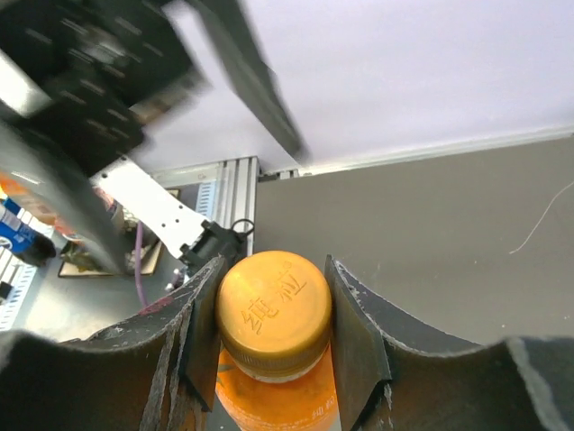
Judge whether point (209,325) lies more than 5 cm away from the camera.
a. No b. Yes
b
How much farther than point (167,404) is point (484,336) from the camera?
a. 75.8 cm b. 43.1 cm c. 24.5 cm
b
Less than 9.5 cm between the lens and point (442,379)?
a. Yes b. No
a
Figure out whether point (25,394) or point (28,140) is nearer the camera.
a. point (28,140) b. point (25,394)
b
